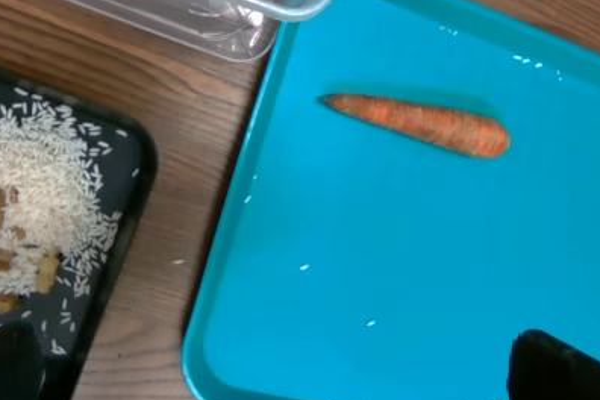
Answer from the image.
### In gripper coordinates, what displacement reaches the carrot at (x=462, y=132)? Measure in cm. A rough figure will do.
Right 12 centimetres; down 4 centimetres; forward 22 centimetres

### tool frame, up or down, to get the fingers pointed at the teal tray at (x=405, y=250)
Down

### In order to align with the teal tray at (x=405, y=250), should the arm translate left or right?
Right

